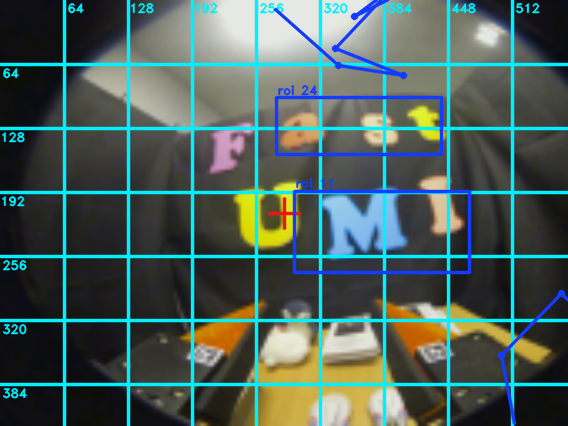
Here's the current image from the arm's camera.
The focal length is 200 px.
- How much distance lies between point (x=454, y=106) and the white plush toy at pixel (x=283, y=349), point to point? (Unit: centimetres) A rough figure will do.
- 157 centimetres
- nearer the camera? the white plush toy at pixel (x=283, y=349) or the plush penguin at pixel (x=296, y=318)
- the white plush toy
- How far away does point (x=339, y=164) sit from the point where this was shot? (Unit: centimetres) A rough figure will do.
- 91 centimetres
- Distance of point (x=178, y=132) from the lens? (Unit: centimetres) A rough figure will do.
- 125 centimetres
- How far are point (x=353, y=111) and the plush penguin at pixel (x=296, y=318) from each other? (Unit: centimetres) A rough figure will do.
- 116 centimetres
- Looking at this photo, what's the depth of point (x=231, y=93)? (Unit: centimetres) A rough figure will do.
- 223 centimetres
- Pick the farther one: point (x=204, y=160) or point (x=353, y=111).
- point (x=204, y=160)
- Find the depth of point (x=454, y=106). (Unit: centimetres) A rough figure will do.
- 71 centimetres
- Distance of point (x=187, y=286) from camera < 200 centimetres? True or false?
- true
